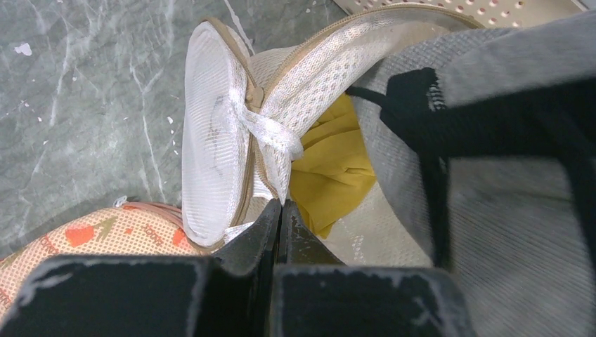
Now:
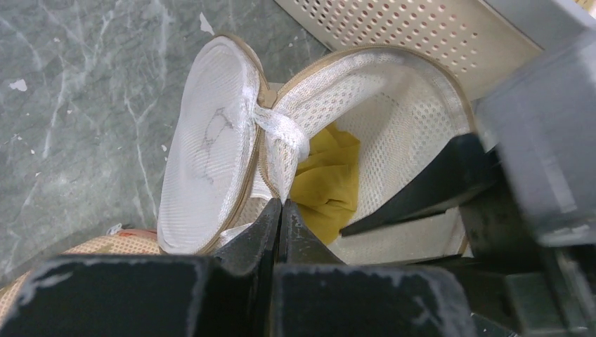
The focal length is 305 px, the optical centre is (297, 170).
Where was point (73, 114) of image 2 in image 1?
[78, 81]
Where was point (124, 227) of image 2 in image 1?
[129, 199]
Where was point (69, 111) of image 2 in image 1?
[74, 79]
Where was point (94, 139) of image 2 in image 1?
[100, 108]
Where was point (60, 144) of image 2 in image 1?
[66, 113]
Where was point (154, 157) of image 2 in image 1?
[160, 129]
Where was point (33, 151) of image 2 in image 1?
[40, 118]
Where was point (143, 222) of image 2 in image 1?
[149, 195]
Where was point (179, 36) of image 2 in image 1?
out of view
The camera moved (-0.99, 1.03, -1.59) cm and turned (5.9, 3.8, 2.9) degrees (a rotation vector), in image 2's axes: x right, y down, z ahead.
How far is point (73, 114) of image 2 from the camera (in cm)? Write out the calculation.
Same point in image 1: (78, 81)
Lens distortion: small
With the camera's turn undone = (78, 81) rotated by (-5.9, -3.8, -2.9) degrees = (48, 122)
Shift in x = 48 − 73 = -25 px
Pixels from centre = 48 − 297 = -249 px
Depth = (focal length × move right − pixels from centre × move ahead) / shift = (305 × (-0.99) − (-249) × (-1.59)) / (-25) = (-301.95 − 395.91) / (-25) = -697.86 / (-25) = 27.9 cm
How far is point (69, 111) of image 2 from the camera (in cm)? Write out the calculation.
Same point in image 1: (74, 79)
Lens distortion: small
With the camera's turn undone = (74, 79) rotated by (-5.9, -3.8, -2.9) degrees = (43, 121)
Shift in x = 43 − 69 = -26 px
Pixels from centre = 43 − 297 = -254 px
Depth = (focal length × move right − pixels from centre × move ahead) / shift = (305 × (-0.99) − (-254) × (-1.59)) / (-26) = (-301.95 − 403.86) / (-26) = -705.81 / (-26) = 27.1 cm
